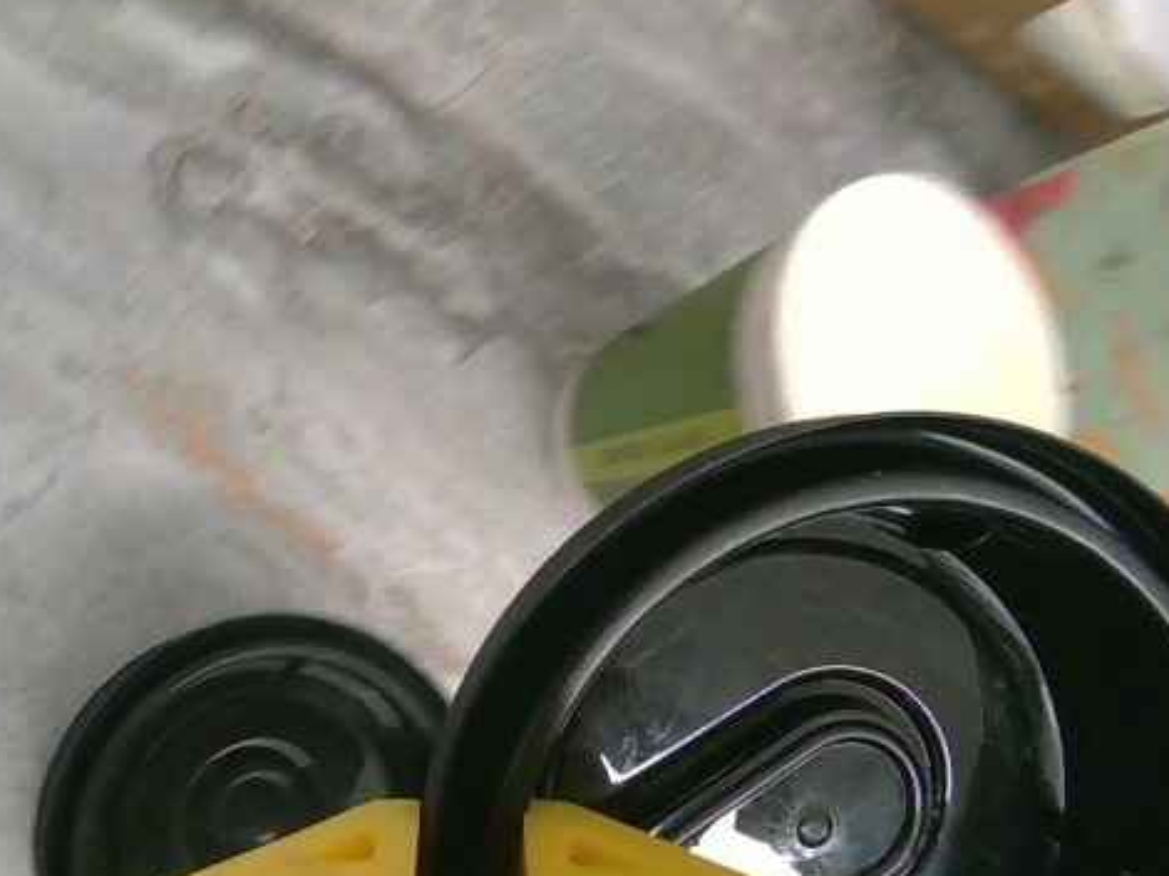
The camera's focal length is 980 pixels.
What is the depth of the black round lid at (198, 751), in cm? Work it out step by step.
True span ≈ 8.0 cm
Opposite edges: (37, 810), (420, 672)
Span in pixels = √((420 - 37)² + (810 - 672)²) = 407 px
Distance = focal length × true span / span in pixels = 980 × 8.0 / 407 = 19.3 cm
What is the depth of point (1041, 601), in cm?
10.4
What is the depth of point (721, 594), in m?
0.107
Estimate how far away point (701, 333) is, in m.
0.224
